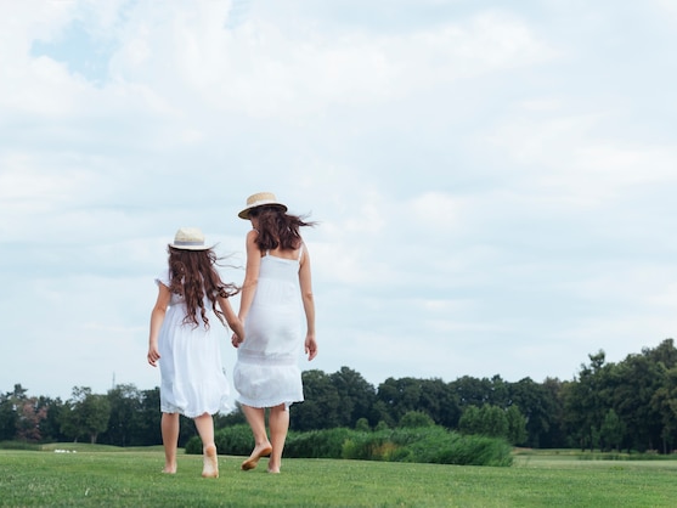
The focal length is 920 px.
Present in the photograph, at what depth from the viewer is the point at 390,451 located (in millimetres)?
18692

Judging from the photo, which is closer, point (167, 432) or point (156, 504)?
point (156, 504)

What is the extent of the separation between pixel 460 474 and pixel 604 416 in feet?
204

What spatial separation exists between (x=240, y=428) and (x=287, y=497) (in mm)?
16254

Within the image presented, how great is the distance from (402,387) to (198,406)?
66.4m

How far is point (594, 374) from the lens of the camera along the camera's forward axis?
7390 cm

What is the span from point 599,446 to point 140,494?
67.7 m

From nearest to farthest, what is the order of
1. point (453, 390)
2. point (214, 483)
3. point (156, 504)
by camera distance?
point (156, 504) → point (214, 483) → point (453, 390)

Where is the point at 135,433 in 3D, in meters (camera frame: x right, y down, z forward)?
(-15.31, 13.53, 69.43)

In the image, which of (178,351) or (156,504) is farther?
(178,351)

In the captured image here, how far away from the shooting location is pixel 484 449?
58.0ft

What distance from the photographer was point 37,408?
250 feet

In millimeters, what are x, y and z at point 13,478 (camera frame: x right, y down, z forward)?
(-3325, 2298, 9444)

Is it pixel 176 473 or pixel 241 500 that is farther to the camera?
pixel 176 473

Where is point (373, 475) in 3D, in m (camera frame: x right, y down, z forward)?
(0.41, 2.59, 10.69)

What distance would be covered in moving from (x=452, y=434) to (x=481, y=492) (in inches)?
405

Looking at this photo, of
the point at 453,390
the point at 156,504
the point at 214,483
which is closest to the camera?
the point at 156,504

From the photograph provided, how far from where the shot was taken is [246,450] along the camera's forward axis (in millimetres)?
22668

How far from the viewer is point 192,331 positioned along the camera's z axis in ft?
31.2

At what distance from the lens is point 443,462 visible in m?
17.7

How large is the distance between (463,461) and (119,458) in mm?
6611

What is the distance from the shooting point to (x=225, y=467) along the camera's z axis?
11.3m

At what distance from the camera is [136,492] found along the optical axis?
25.5 feet
